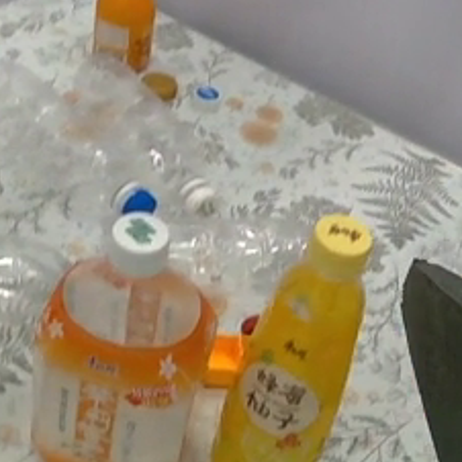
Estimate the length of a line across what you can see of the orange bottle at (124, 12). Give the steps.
True size ~ 6.2 cm
Edge pixels: (96, 10), (155, 16)
Size in the image = sqrt((155 - 96)**2 + (16 - 10)**2) = 59 px
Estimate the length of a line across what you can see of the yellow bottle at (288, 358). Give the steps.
True size ~ 5.5 cm
Edge pixels: (250, 343), (345, 381)
Size in the image = sqrt((345 - 250)**2 + (381 - 343)**2) = 102 px
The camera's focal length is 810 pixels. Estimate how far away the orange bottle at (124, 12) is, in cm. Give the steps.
Depth = focal length * true size / size in the image = 810 * 6.2 / 59 = 85.1 cm
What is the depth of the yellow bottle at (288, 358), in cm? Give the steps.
Depth = focal length * true size / size in the image = 810 * 5.5 / 102 = 43.7 cm
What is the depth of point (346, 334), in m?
0.415
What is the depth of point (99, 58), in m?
0.867
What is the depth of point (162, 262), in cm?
40.1
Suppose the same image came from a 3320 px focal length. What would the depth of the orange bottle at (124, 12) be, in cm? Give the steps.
Depth = focal length * true size / size in the image = 3320 * 6.2 / 59 = 348.9 cm
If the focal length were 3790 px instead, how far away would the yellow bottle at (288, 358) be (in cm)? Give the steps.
Depth = focal length * true size / size in the image = 3790 * 5.5 / 102 = 204.4 cm
